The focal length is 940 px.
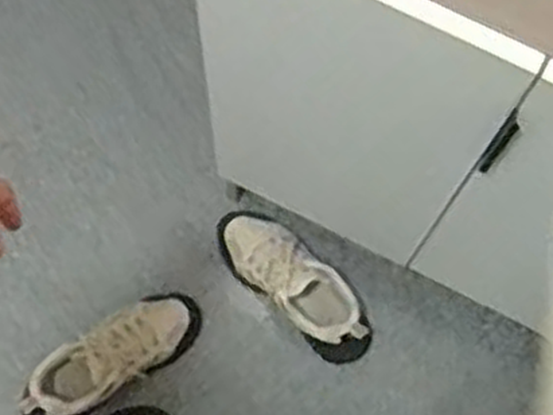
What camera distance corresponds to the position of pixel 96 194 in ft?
4.896

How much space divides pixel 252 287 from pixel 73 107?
0.404 m

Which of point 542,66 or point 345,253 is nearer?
point 542,66

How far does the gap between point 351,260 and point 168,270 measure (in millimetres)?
285

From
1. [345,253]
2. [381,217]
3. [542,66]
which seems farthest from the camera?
[345,253]

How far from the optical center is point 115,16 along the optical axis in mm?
1581

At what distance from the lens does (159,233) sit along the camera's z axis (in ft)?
4.822

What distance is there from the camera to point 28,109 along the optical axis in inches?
58.67

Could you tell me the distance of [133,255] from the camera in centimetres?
147.7

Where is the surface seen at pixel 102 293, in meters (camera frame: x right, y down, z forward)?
(-0.272, 0.134, 1.480)

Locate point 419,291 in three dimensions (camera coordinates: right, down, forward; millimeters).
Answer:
(219, 129, 1442)

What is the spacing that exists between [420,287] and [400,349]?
0.105m

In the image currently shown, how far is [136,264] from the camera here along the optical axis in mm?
1476

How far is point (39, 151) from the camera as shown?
4.883 ft

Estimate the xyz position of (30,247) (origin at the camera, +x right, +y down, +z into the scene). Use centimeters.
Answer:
(-39.0, 6.3, 149.7)

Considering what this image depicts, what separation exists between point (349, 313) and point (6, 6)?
81.8 centimetres

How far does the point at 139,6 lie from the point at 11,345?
23.13 inches

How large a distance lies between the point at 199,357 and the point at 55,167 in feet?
1.237

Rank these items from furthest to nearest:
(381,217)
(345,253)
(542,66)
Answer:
(345,253)
(381,217)
(542,66)

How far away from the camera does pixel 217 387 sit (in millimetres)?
1421

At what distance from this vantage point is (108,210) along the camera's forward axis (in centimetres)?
148.5

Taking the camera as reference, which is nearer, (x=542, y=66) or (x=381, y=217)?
(x=542, y=66)

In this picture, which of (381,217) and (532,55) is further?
(381,217)
